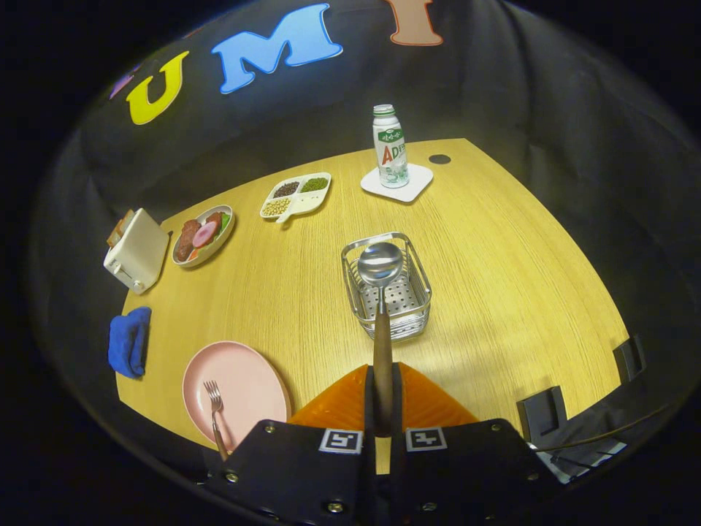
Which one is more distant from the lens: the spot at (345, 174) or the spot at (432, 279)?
spot at (345, 174)
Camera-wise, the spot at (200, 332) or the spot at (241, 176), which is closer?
spot at (200, 332)
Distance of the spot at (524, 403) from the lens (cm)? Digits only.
14.6
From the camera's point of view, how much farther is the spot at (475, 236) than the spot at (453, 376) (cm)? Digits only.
11.8
